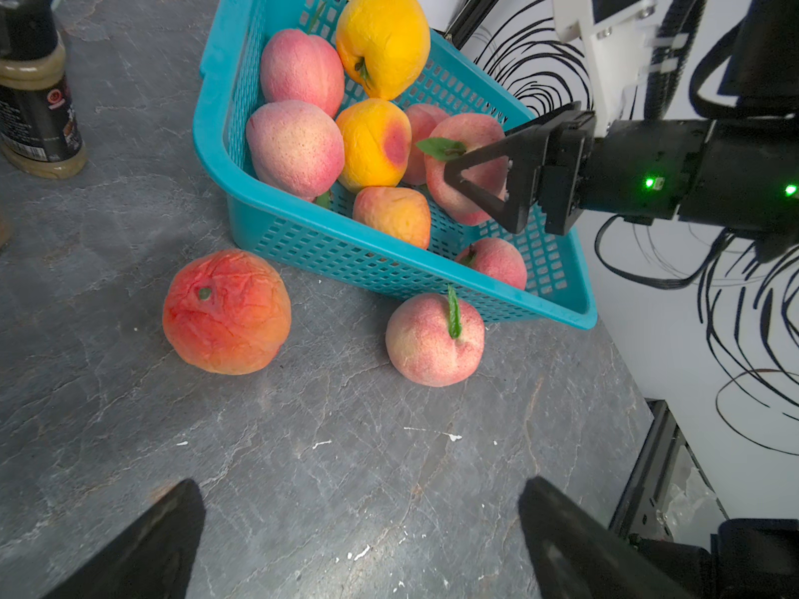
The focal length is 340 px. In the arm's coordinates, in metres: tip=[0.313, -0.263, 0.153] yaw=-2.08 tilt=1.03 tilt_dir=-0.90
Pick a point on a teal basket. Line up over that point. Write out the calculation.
Teal basket: pixel (331, 252)
Where the gripper would land: (236, 483)
Offset right in the picture ≈ 0.032 m
Offset up in the picture ≈ 0.137 m
Picture right, in the arm's axes = (cos(yaw), sin(yaw)) = (cos(-2.08), sin(-2.08)) = (-0.487, -0.873)
Picture up, in the arm's axes = (-sin(yaw), cos(yaw)) = (0.873, -0.487)
Move = offset right * picture right + offset up * picture up = 0.032 * (-0.487, -0.873) + 0.137 * (0.873, -0.487) = (0.104, -0.095) m
Target = tip + move = (0.313, -0.263) + (0.104, -0.095) = (0.417, -0.358) m
Distance to move = sqrt(0.104^2 + (-0.095)^2) = 0.141 m
Lined up already (within 0.02 m)? 0.141 >= 0.02, so no
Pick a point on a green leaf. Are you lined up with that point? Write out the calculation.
Green leaf: pixel (441, 148)
Where the gripper would land: (236, 483)
Offset right in the picture ≈ 0.112 m
Offset up in the picture ≈ 0.239 m
Picture right, in the arm's axes = (cos(yaw), sin(yaw)) = (cos(-2.08), sin(-2.08)) = (-0.487, -0.873)
Picture up, in the arm's axes = (-sin(yaw), cos(yaw)) = (0.873, -0.487)
Move = offset right * picture right + offset up * picture up = 0.112 * (-0.487, -0.873) + 0.239 * (0.873, -0.487) = (0.154, -0.214) m
Target = tip + move = (0.313, -0.263) + (0.154, -0.214) = (0.467, -0.477) m
Distance to move = sqrt(0.154^2 + (-0.214)^2) = 0.264 m
Lined up (within 0.02 m)? 0.264 >= 0.02, so no
